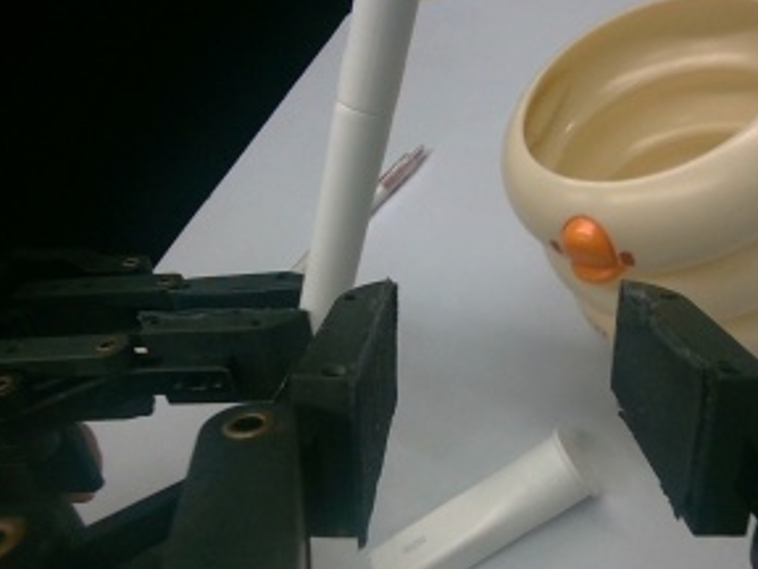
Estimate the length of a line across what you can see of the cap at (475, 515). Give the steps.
Real span: about 2.3 cm
Edge pixels: (462, 493), (496, 549)
Apparent span = sqrt((496 - 462)^2 + (549 - 493)^2) = 66 px
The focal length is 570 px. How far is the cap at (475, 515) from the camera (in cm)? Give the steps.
Depth = focal length * real span / apparent span = 570 * 2.3 / 66 = 19.9 cm
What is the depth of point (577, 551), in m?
0.202
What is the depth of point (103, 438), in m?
0.400
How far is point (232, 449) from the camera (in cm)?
6.5
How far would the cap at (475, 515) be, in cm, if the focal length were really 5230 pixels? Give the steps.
Depth = focal length * real span / apparent span = 5230 * 2.3 / 66 = 182.3 cm
